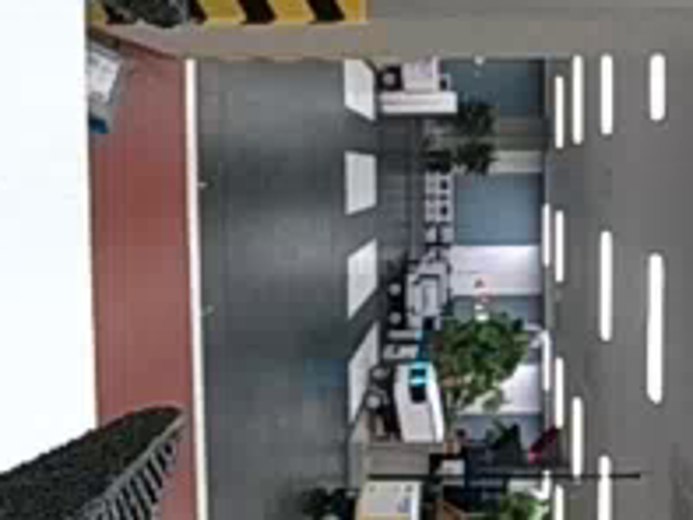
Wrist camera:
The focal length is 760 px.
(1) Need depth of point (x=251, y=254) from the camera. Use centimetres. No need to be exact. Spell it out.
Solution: three hundred ninety-seven centimetres
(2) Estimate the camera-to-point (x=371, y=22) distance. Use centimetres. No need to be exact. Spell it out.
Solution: two hundred twelve centimetres
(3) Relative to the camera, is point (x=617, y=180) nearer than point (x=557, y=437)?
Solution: no
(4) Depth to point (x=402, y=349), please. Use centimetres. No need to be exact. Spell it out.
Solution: nine hundred thirty-five centimetres
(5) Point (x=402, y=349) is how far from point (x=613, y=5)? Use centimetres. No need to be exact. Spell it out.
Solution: seven hundred sixty-four centimetres
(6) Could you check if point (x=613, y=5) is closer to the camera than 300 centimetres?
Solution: yes
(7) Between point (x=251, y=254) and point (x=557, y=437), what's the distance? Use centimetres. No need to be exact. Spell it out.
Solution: four hundred nine centimetres
